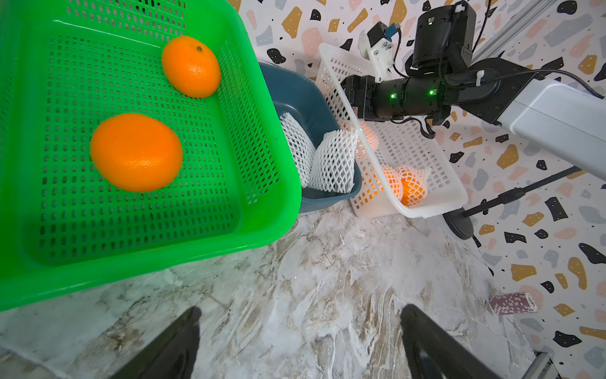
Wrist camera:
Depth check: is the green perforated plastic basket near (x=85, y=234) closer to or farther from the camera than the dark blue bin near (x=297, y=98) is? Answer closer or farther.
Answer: closer
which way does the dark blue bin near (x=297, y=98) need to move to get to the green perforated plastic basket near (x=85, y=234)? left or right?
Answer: left
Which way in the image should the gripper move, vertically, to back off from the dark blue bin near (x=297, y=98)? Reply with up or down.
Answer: down
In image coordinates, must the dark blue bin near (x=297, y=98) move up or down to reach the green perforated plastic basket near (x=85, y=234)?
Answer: down
